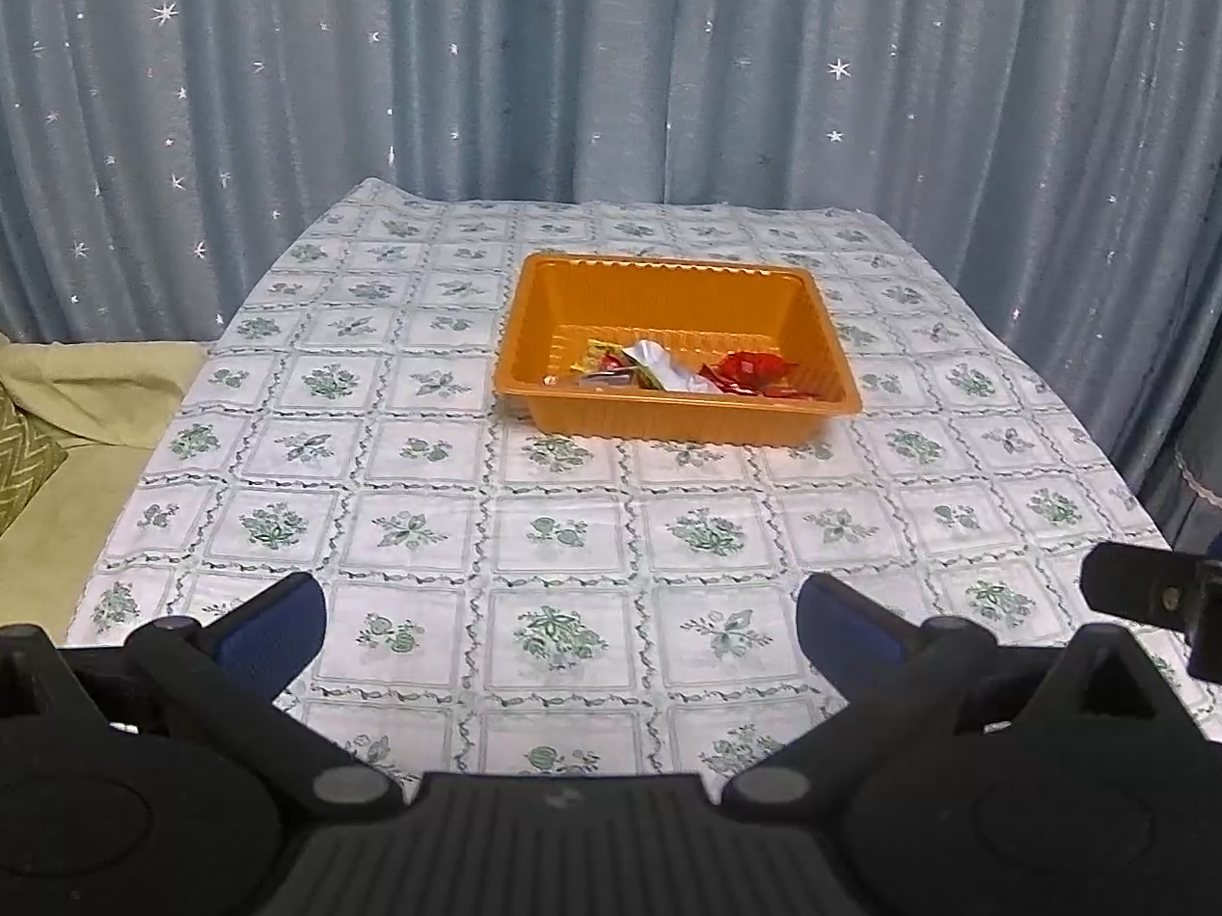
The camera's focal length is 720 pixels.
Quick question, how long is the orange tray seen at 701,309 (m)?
0.274m

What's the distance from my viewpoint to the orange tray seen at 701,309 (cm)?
67.1cm

